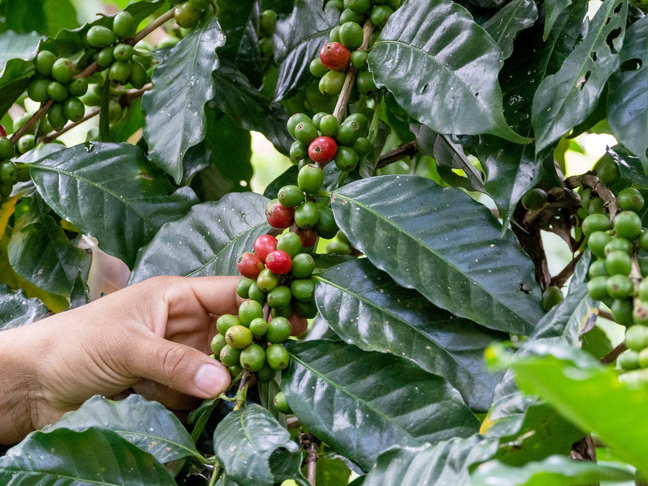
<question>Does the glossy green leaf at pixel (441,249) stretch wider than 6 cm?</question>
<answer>No.</answer>
